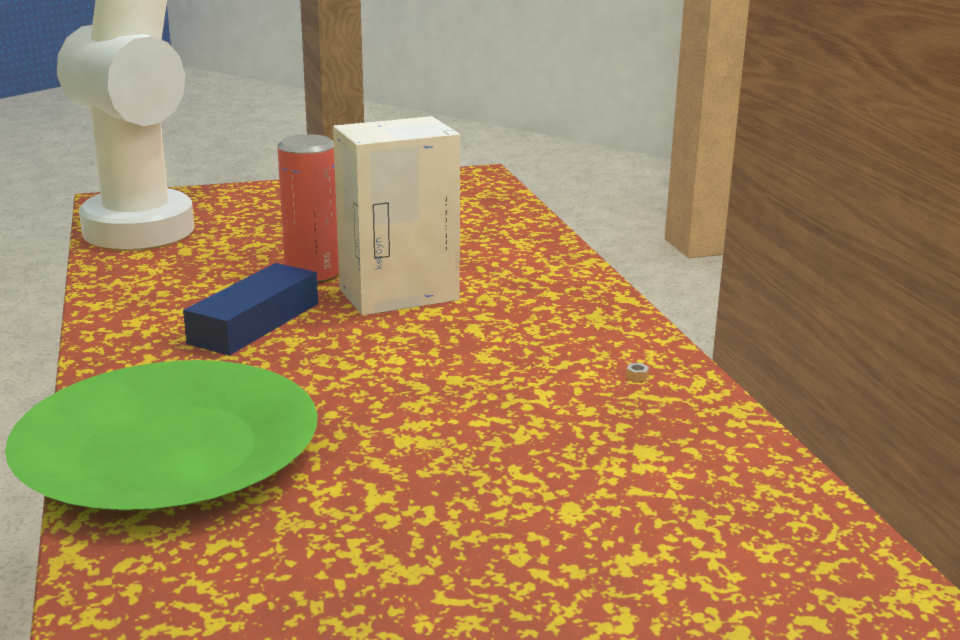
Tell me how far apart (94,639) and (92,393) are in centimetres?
27.0

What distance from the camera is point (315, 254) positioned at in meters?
1.086

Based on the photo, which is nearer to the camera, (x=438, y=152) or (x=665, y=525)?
(x=665, y=525)

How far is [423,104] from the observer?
4403 millimetres

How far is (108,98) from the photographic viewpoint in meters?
1.106

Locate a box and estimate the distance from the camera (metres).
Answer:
[398, 213], 1.010 metres

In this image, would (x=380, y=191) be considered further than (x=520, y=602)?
Yes

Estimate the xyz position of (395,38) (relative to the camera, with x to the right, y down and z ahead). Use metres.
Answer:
(-0.321, -1.068, 4.378)

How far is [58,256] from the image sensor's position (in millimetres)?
2962

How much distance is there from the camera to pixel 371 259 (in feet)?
3.333

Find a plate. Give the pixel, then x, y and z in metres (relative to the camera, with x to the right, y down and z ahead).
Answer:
(161, 434), at (-0.228, 0.082, 0.827)

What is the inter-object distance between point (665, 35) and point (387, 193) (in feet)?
9.595

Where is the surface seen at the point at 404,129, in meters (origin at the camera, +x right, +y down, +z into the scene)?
(-0.066, -0.168, 1.015)

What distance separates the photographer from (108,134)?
3.767 feet

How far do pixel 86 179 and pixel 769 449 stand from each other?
313.7 centimetres

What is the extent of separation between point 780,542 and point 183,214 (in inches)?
28.74

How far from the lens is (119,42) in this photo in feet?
3.631

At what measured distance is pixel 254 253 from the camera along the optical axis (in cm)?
117.4
